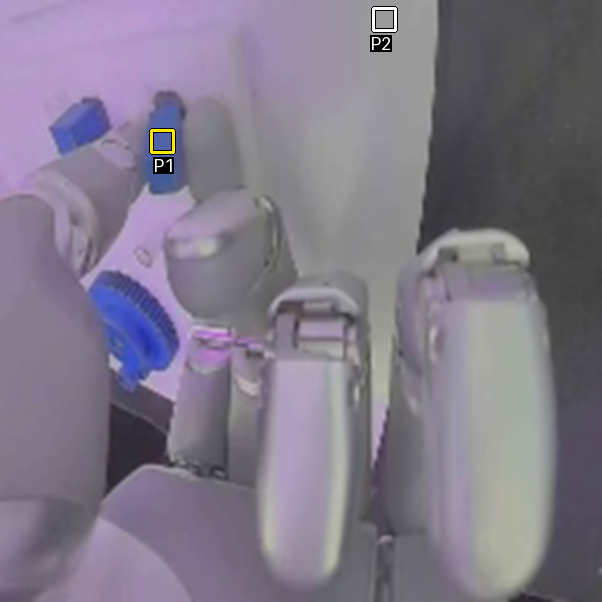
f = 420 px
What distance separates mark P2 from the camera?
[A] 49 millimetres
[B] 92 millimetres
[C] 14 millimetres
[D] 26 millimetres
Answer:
[B] 92 millimetres
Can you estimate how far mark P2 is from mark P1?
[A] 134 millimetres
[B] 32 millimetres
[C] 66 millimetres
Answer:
[C] 66 millimetres
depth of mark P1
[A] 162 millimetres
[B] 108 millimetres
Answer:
[B] 108 millimetres
